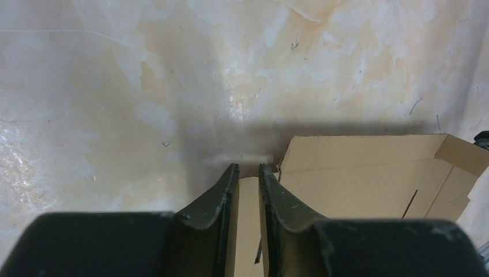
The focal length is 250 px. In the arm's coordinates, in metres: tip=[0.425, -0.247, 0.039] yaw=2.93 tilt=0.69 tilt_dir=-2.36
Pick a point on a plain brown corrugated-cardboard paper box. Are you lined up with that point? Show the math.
Plain brown corrugated-cardboard paper box: pixel (358, 176)
Going straight down, the gripper lands at: (235, 158)
Gap right in the image: about 0.114 m
Gap up in the image: about -0.034 m
Image right, in the arm's axes = (cos(yaw), sin(yaw)) = (cos(2.93), sin(2.93)) = (-0.978, 0.210)
Image up, in the arm's axes = (-sin(yaw), cos(yaw)) = (-0.210, -0.978)
Move = gap right * image right + gap up * image up = 0.114 * (-0.978, 0.210) + (-0.034) * (-0.210, -0.978) = (-0.104, 0.057) m
New position = tip + move = (0.425, -0.247) + (-0.104, 0.057) = (0.321, -0.190) m
Distance to move = sqrt((-0.104)^2 + 0.057^2) = 0.119 m
Lined up (within 0.02 m)? 0.119 >= 0.02, so no
